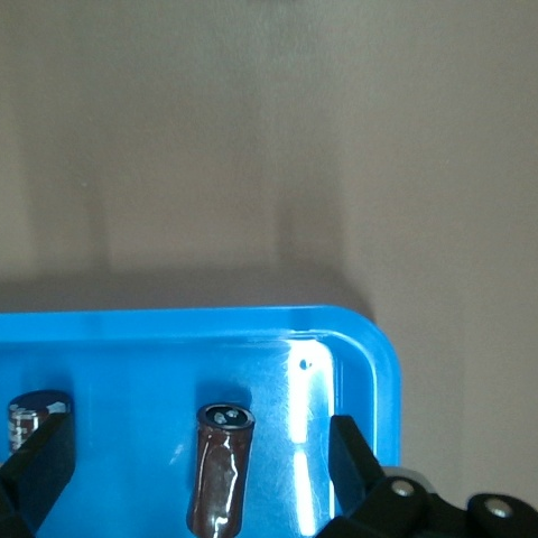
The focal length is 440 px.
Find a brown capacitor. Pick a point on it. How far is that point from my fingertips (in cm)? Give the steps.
Where the fingertips would meet: pixel (201, 438), depth ≈ 16.4 cm
Brown capacitor: pixel (226, 425), depth ≈ 20.6 cm
Ahead = object depth - fingertip depth = 20.6 - 16.4 = 4.2 cm
Right of the fingertips ≈ 0.9 cm
Down from the fingertips ≈ 1.0 cm
Distance = √(ahead² + right² + down²) = √(4.2² + 0.9² + 1.0²) = 4.4 cm
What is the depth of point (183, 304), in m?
0.228
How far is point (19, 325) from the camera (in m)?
0.201
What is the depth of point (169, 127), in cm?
21.6
